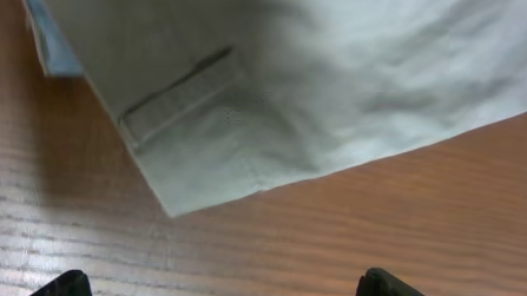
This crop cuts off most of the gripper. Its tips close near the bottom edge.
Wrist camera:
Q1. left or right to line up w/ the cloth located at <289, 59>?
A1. right

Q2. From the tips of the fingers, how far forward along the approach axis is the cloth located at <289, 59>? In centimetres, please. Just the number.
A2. 10.5

